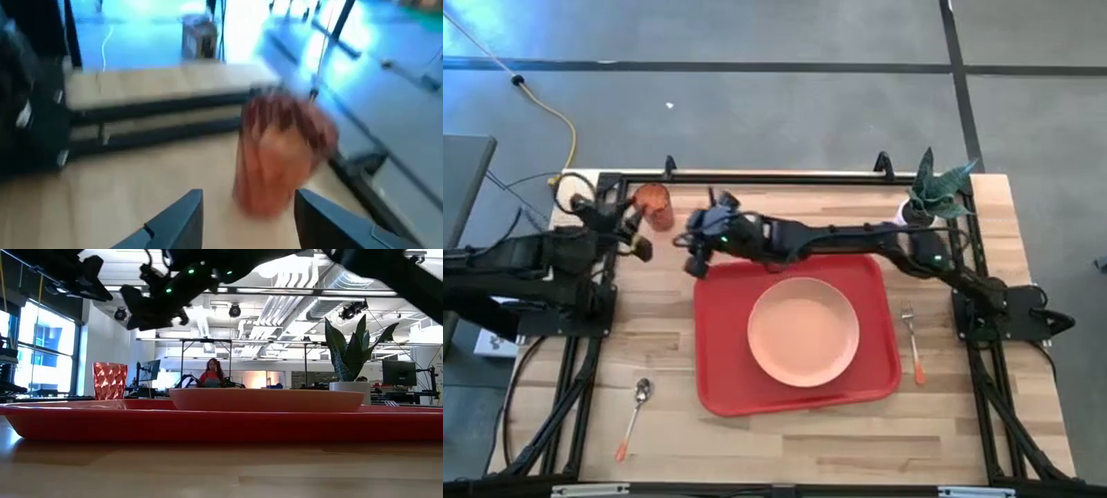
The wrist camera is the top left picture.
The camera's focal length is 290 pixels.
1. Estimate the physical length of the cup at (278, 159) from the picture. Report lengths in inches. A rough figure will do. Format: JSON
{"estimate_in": 5}
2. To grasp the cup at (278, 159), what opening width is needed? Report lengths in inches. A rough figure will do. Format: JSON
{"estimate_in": 3}
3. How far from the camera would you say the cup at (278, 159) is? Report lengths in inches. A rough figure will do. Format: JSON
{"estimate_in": 10}
